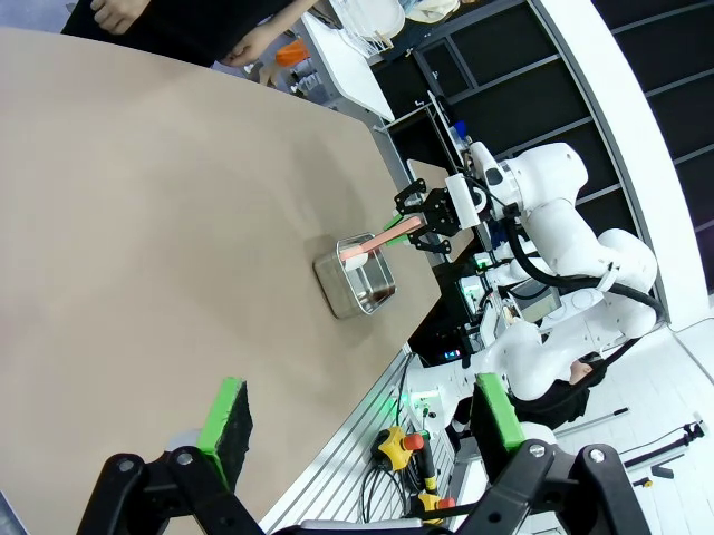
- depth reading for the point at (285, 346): 0.513 m
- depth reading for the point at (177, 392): 0.347 m
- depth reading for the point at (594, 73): 3.180 m
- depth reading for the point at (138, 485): 0.085 m
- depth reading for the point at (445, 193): 0.620 m
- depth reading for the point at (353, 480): 0.759 m
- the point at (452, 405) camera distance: 1.086 m
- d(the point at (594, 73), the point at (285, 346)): 4.183 m
